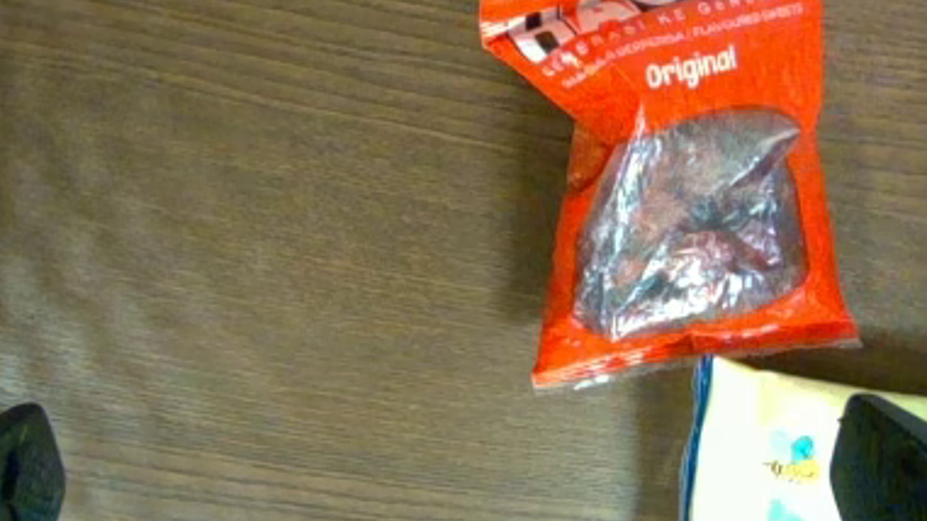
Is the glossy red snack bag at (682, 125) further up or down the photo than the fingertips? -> In the photo, the glossy red snack bag at (682, 125) appears further up.
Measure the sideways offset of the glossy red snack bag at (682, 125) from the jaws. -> About 6.7 centimeters right.
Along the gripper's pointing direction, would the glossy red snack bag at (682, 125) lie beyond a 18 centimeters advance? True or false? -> False
